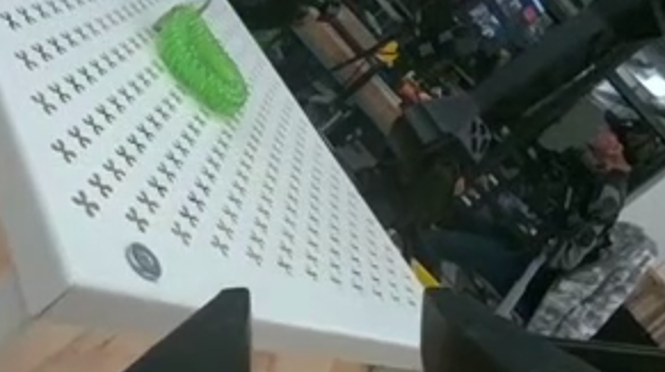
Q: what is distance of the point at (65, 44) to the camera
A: about 207 mm
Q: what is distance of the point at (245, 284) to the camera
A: about 192 mm
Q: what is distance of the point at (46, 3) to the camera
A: about 216 mm
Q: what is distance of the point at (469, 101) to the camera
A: about 741 mm
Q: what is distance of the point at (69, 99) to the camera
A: about 185 mm
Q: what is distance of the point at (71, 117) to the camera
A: about 178 mm
